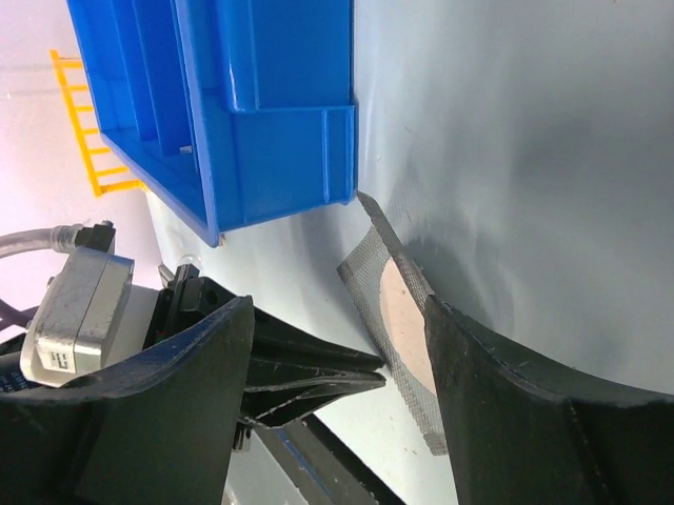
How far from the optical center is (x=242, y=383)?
130mm

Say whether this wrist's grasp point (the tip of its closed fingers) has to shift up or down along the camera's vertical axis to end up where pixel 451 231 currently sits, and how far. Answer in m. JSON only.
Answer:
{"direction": "up", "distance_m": 0.027}

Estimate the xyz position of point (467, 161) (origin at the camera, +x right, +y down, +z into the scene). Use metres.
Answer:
(0.050, -0.038, 0.165)

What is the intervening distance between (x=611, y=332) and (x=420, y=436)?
14.5 centimetres

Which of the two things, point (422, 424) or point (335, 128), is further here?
point (422, 424)

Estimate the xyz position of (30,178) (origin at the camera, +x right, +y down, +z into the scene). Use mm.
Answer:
(-555, -138, 724)

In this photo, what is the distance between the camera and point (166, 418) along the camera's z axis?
0.247 feet

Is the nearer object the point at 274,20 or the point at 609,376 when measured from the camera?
the point at 609,376

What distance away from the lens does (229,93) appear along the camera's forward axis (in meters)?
0.167

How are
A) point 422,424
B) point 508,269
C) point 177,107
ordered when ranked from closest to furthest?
point 508,269, point 422,424, point 177,107

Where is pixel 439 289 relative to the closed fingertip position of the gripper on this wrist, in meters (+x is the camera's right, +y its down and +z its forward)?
(0.048, 0.000, 0.048)

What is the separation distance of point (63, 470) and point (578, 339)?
152 mm

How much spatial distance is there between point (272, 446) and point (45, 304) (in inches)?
16.83

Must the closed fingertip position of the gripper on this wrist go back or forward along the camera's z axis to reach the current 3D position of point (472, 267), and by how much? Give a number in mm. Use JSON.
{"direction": "forward", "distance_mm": 28}

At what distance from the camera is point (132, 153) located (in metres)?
0.339

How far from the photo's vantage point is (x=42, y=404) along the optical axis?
0.146 ft

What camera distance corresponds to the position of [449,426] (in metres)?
0.114

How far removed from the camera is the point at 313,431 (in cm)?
39.4

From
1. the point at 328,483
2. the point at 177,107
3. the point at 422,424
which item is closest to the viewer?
the point at 422,424

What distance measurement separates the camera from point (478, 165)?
161mm

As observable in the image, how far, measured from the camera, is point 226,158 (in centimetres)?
17.7

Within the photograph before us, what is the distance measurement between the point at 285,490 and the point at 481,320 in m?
0.452

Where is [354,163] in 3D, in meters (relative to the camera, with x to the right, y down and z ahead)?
(0.007, -0.050, 0.226)

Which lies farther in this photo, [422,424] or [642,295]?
[422,424]

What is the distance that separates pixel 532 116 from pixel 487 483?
114 millimetres

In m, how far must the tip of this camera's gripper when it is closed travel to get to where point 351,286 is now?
0.116

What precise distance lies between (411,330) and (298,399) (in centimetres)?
8.5
